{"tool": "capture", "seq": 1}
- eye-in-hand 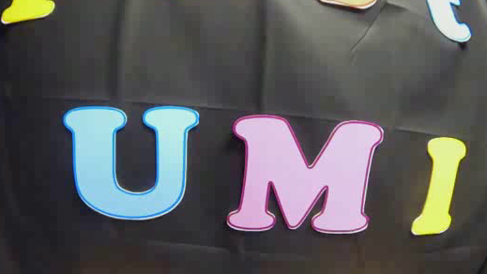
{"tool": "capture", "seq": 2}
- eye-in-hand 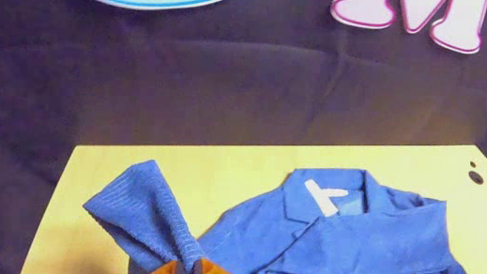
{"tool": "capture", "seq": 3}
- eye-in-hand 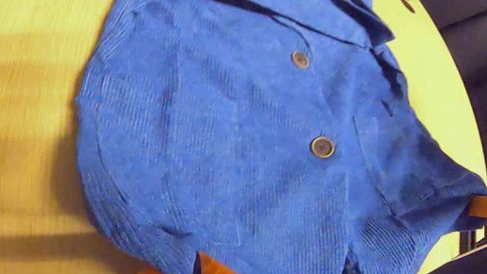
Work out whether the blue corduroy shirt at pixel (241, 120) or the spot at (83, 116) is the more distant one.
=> The blue corduroy shirt at pixel (241, 120) lies farther out.
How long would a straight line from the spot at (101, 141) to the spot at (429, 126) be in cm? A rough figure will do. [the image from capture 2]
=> It comes to 73 cm.
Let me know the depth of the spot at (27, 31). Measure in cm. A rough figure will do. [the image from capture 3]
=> I'd say 21 cm.
